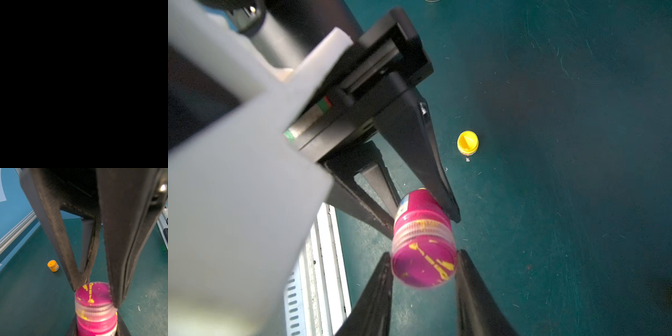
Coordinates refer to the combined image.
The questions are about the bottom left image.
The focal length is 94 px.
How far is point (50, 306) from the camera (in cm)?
29.4
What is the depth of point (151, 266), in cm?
33.5
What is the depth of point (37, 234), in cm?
55.8
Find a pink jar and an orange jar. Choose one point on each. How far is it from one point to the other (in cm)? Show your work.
Pink jar: pixel (94, 323), depth ≈ 6.4 cm
Orange jar: pixel (53, 265), depth ≈ 35.3 cm
Gap in the image plane ≈ 15.9 cm
Depth gap = 35.3 - 6.4 = 28.9 cm
Total distance = sqrt(gap in the image plane^2 + depth gap^2) = sqrt(15.9^2 + 28.9^2) = 33.0 cm
